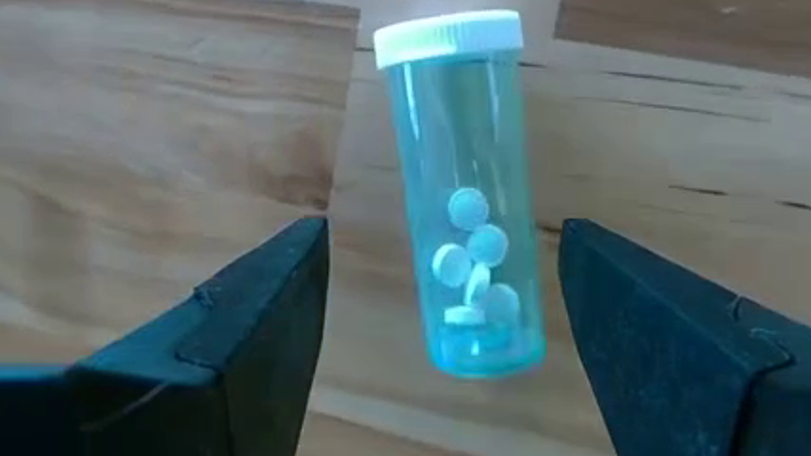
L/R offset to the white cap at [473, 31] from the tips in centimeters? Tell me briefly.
Probably 0.3 centimeters to the right.
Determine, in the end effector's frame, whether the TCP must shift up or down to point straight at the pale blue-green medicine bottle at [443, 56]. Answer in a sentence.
Move up.
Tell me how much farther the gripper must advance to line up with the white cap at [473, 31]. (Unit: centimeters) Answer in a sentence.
I'd say 1.0 centimeters.
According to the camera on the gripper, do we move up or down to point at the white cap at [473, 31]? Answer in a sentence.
Camera frame says up.
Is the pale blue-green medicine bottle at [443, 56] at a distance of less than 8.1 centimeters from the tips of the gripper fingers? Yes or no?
yes
